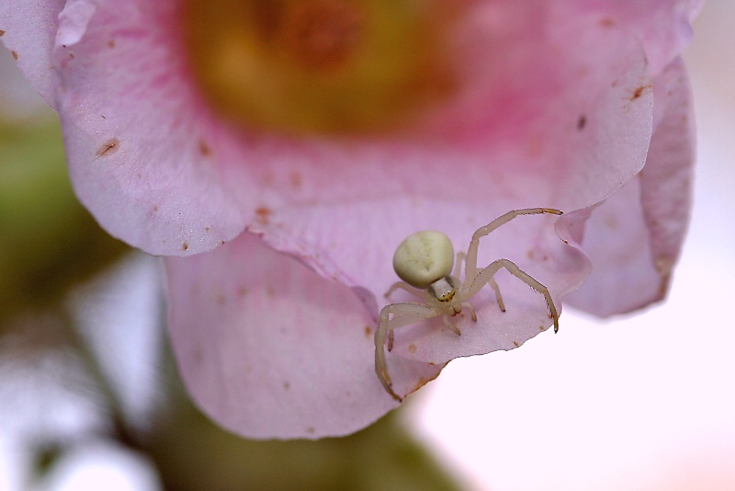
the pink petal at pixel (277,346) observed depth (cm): 10.4
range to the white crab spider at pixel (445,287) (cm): 10.0
